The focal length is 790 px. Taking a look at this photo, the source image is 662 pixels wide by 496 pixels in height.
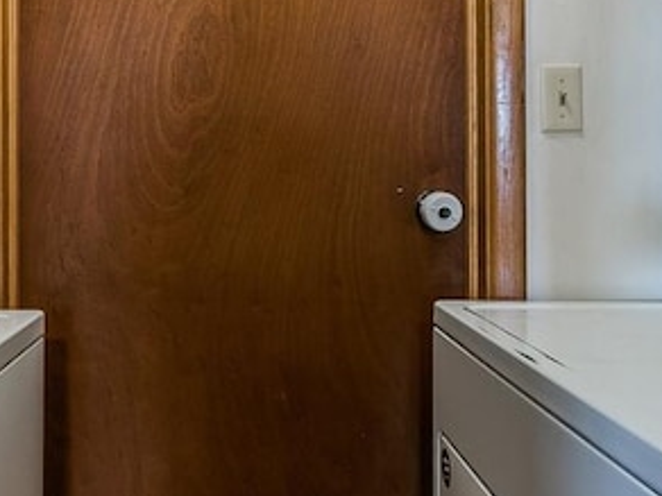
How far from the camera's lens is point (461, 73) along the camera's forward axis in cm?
133

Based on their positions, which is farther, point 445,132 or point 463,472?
point 445,132

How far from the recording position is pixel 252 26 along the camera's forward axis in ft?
4.22

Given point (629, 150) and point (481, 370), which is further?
point (629, 150)

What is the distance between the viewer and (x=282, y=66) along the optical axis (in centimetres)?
130

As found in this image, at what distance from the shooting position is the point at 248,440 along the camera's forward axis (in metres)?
1.36

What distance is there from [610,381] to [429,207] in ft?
1.92

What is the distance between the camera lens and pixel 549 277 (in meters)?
1.33

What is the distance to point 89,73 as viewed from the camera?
127cm

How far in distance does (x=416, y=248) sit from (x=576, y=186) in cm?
28

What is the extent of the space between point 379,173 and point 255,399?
17.0 inches

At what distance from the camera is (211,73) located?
1.29 metres

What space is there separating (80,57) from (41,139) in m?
0.15

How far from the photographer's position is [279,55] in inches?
51.1

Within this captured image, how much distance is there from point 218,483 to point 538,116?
2.63ft

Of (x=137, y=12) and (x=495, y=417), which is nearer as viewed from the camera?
(x=495, y=417)

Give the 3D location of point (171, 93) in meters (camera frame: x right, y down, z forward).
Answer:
(-0.27, -0.26, 1.29)

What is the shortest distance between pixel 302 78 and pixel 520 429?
26.9 inches

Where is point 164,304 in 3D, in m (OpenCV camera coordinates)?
(-0.28, 0.09, 1.33)

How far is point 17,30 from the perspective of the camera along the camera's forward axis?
1.23 meters

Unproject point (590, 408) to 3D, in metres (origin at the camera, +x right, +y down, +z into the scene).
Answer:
(0.21, 0.13, 0.71)
